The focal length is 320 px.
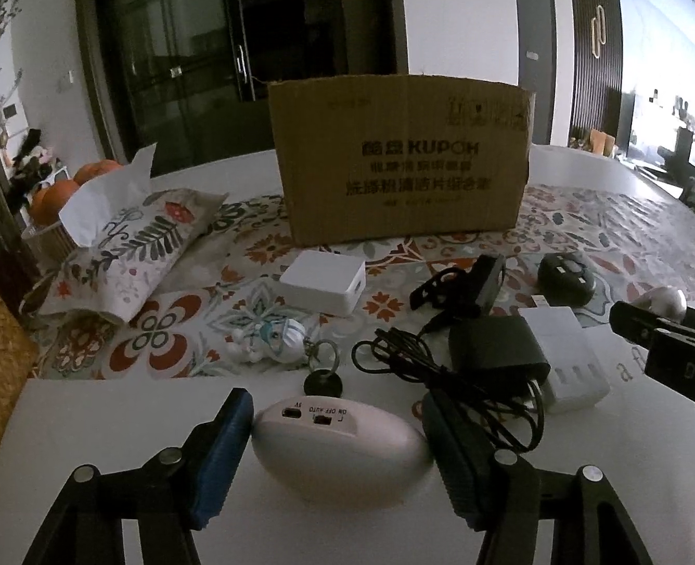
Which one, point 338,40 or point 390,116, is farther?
point 338,40

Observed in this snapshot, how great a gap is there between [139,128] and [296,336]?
1.796 meters

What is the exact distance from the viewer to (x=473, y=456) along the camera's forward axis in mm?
69

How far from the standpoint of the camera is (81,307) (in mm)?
209

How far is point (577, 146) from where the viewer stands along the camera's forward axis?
6.735ft

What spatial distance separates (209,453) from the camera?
7.0 centimetres

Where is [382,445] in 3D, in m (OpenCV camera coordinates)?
(0.010, 0.047, 0.083)

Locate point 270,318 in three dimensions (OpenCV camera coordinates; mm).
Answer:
(-56, 26, 230)

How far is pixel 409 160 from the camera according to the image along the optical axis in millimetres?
250

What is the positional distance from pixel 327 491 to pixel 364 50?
176.4 cm

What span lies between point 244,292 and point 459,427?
212mm

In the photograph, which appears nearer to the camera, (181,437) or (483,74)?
(181,437)

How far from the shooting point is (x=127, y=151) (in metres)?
1.349

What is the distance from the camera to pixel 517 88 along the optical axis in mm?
209

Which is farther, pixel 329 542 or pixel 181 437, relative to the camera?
pixel 181 437

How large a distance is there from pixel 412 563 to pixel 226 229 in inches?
14.22

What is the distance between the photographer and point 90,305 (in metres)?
0.206
